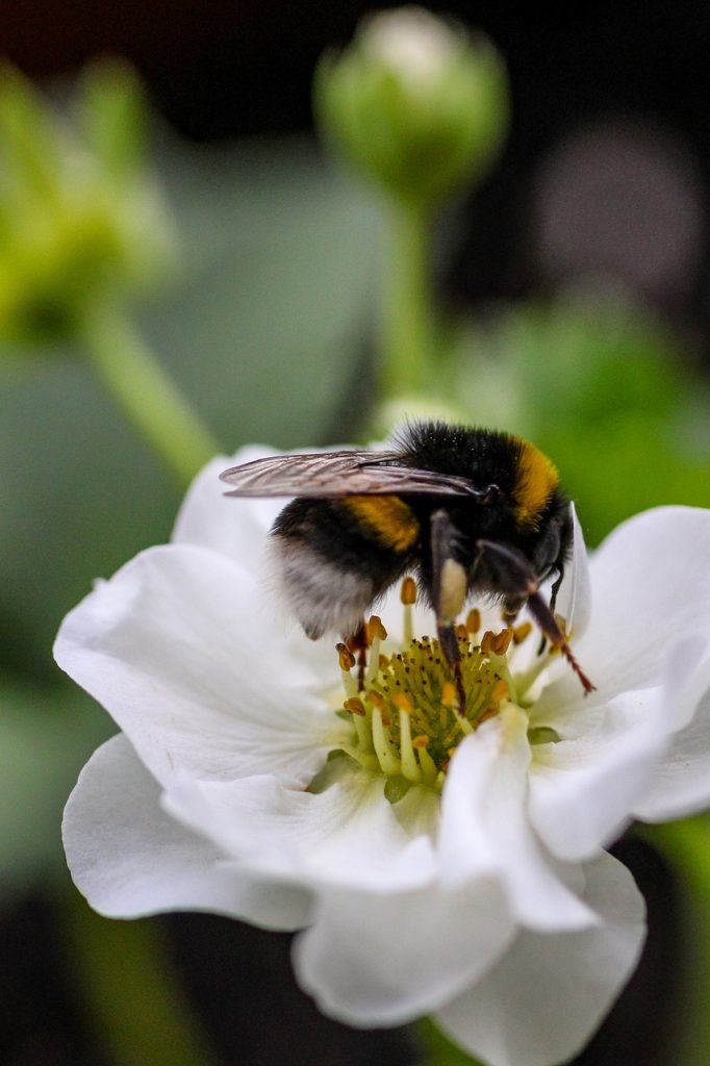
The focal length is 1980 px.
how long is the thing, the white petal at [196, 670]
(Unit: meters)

roughly 0.012 metres

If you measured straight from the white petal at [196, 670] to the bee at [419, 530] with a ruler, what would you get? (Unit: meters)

roughly 0.012 metres

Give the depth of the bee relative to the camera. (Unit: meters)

roughly 0.078 metres

